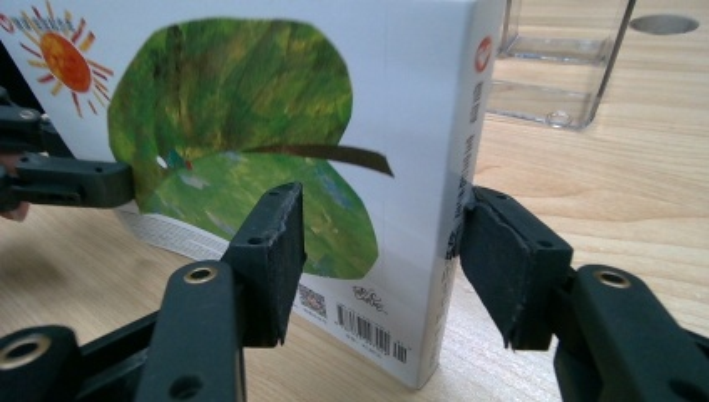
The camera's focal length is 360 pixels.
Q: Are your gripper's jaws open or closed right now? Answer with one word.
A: Open
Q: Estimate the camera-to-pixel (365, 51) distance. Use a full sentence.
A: Along the camera's viewing axis, pixel (365, 51) is 7.1 centimeters out.
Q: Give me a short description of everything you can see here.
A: A white book or boxed set with a painted leaf and a sun on it stands upright on a light wooden table, with black gripper jaws in front of it. Another black gripper reaches in from the left. A clear plastic holder stands in the background on the right.
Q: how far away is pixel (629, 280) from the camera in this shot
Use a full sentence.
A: From where the picture was taken, pixel (629, 280) is about 6.5 centimeters away.
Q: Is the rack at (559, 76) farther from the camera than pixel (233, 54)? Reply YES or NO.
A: YES
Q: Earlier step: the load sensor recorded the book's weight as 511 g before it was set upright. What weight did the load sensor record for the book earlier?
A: The load sensor recorded 511 g.
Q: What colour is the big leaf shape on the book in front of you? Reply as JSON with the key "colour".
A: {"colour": "green"}
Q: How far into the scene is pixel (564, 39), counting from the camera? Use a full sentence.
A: The estimated depth of pixel (564, 39) from the camera is 32.9 centimeters.
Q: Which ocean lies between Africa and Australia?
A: The Indian Ocean
